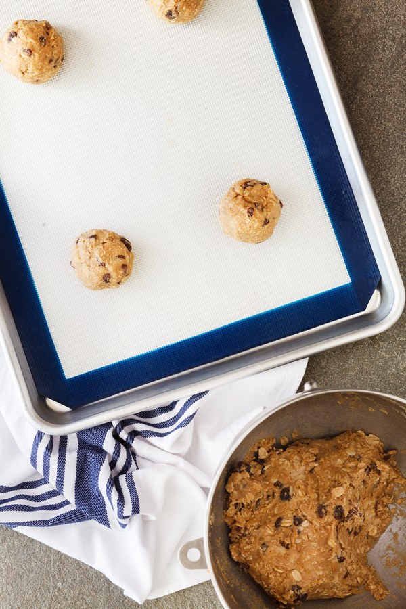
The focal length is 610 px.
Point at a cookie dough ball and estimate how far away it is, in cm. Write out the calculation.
Pixel: (101, 259)
Opposite edges: (72, 250), (132, 268)
Apparent size = √((132 − 72)² + (268 − 250)²) = 63 px
Actual size ≈ 5.4 cm
Depth = focal length × actual size / apparent size = 610 × 5.4 / 63 = 52.3 cm
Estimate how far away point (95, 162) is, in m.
0.549
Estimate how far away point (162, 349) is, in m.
0.552
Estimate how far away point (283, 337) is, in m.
0.558
